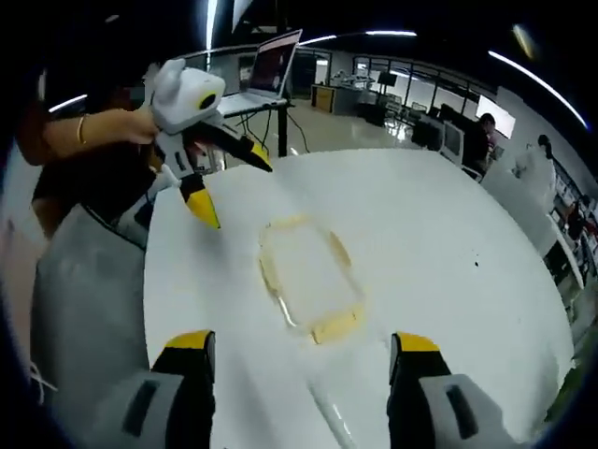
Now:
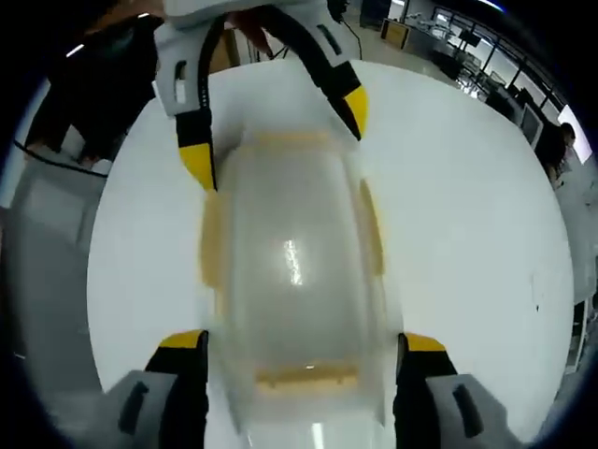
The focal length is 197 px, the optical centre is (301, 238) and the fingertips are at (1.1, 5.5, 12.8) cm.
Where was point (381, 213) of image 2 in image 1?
[349, 248]
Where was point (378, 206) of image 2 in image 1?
[346, 244]
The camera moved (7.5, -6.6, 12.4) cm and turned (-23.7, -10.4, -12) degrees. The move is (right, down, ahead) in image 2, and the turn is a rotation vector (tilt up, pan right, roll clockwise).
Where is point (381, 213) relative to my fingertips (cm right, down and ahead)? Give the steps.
Match in image 1: (349, 248)
Lens distortion: small
Corrected for the turn = (349, 248) rotated by (23.7, 10.4, 12) degrees = (399, 177)
Disparity in y = 177 − 213 = -36 px
Pixels from centre = 177 − 238 = -61 px
Depth = (focal length × move down − pixels from centre × move ahead) ÷ disparity = (197 × (-6.6) − (-61) × 12.4) ÷ (-36) = (-1300.2 − (-756.4)) ÷ (-36) = -543.8 ÷ (-36) = 15.1 cm
Right of the camera ≈ 6.6 cm
Down from the camera ≈ -2.0 cm
From the fingertips = (right, down, depth) − fingertips = (6.6, -2.0, 15.1) − (1.1, 5.5, 12.8) = (5.5, -7.5, 2.3) cm
Between the fingers? no
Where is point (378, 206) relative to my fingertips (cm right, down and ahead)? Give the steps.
Match in image 1: (346, 244)
Lens distortion: too large to triangulate
Depth ≈ 14.7 cm
Right of the camera ≈ 6.2 cm
Down from the camera ≈ -2.5 cm
From the fingertips = (right, down, depth) − fingertips = (6.2, -2.5, 14.7) − (1.1, 5.5, 12.8) = (5.1, -8.0, 1.9) cm
Between the fingers? no
